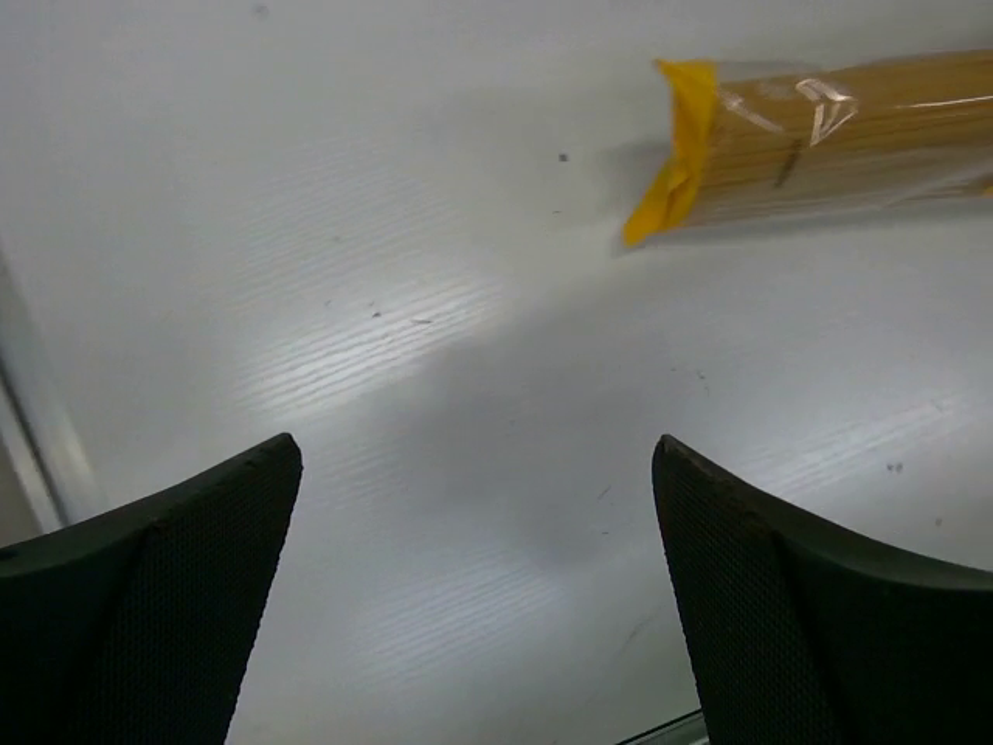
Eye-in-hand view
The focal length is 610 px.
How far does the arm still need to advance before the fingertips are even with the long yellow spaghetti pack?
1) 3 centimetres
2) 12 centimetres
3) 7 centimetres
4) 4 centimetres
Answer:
2)
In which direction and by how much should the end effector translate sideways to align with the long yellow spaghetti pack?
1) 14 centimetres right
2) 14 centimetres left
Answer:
1)
